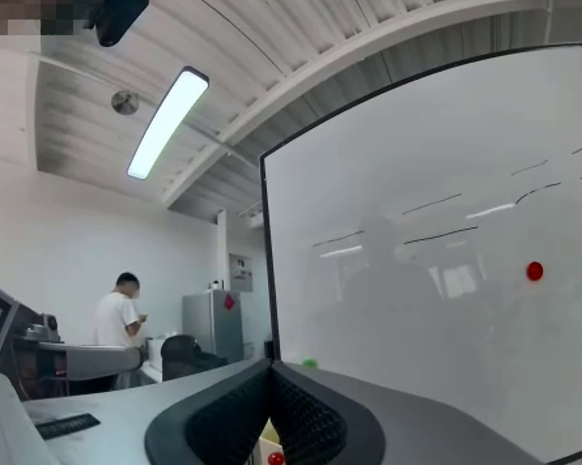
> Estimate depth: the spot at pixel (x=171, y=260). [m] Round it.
About 2.65 meters.
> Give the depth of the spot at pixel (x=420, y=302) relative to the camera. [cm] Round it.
About 34 centimeters.
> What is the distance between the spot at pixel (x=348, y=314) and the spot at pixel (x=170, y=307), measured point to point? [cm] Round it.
About 283 centimeters.
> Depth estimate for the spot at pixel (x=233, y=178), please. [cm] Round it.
About 290 centimeters.
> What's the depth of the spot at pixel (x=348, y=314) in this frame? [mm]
About 409 millimeters.
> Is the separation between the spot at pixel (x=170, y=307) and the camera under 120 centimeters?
Nope.
